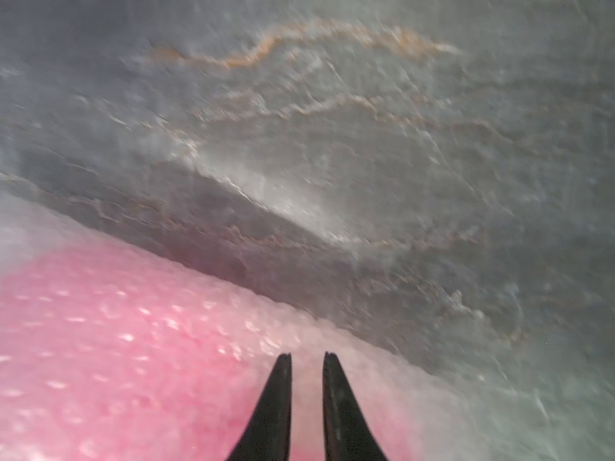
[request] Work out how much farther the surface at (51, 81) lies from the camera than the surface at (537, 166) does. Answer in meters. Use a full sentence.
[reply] Along the optical axis, the surface at (51, 81) is offset behind the surface at (537, 166) by 0.046m.
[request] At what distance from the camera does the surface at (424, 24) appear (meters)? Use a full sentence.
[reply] The distance between the lens and the surface at (424, 24) is 0.124m.
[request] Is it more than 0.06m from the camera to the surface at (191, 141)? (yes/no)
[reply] Yes.
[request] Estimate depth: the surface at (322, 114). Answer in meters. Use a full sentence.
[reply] Judging by eye, the surface at (322, 114) is 0.137m from the camera.
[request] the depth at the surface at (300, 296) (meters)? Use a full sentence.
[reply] The z-distance from the camera to the surface at (300, 296) is 0.150m.
